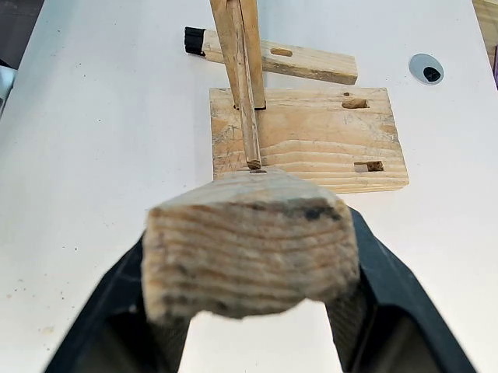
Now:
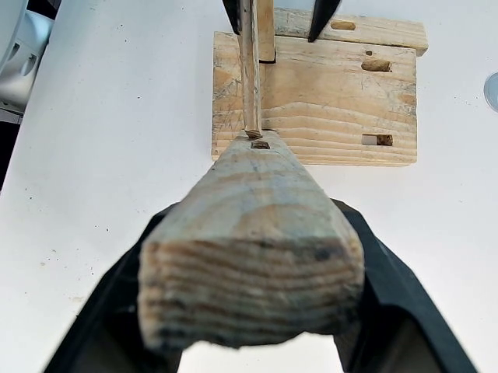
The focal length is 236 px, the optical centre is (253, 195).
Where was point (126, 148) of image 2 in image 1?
[92, 167]
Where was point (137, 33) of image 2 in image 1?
[96, 71]
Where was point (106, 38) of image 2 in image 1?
[67, 78]
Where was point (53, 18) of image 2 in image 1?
[15, 68]
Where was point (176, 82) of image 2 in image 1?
[135, 105]
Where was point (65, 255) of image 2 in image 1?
[33, 283]
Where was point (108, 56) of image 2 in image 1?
[70, 92]
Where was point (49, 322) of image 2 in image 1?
[18, 361]
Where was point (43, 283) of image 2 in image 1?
[9, 318]
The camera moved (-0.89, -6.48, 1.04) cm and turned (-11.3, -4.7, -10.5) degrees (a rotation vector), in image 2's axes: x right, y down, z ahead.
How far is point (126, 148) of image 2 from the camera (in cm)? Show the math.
In image 1: (92, 167)
Lens distortion: small
Without the rotation = (92, 167) rotated by (11.3, 4.7, 10.5) degrees = (123, 93)
Shift in y = 93 − 148 = -55 px
Pixels from centre = 93 − 195 = -102 px
Depth = (focal length × move down − pixels from centre × move ahead) / shift = (236 × (-6.48) − (-102) × 1.04) / (-55) = (-1529.28 − (-106.08)) / (-55) = -1423.2 / (-55) = 25.9 cm
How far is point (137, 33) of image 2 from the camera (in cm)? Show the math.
In image 1: (96, 71)
Lens distortion: small
Without the rotation = (96, 71) rotated by (11.3, 4.7, 10.5) degrees = (134, -17)
Shift in y = -17 − 33 = -50 px
Pixels from centre = -17 − 195 = -212 px
Depth = (focal length × move down − pixels from centre × move ahead) / shift = (236 × (-6.48) − (-212) × 1.04) / (-50) = (-1529.28 − (-220.48)) / (-50) = -1308.8 / (-50) = 26.2 cm
